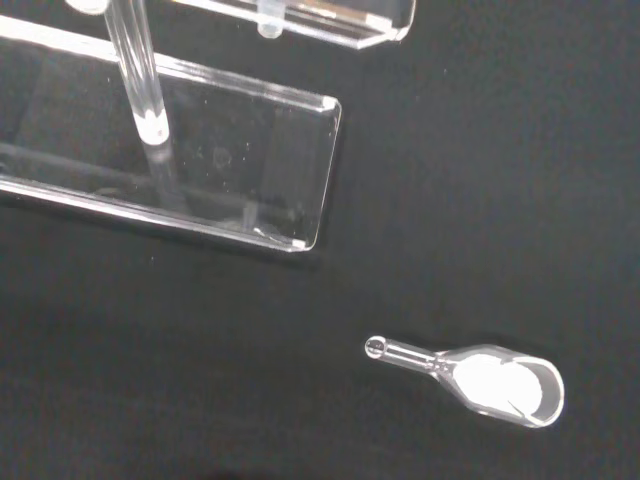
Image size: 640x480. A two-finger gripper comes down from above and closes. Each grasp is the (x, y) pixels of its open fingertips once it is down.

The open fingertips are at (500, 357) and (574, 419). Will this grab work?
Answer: No

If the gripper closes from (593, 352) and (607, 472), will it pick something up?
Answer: No

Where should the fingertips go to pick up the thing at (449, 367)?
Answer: [[520, 467], [536, 326]]

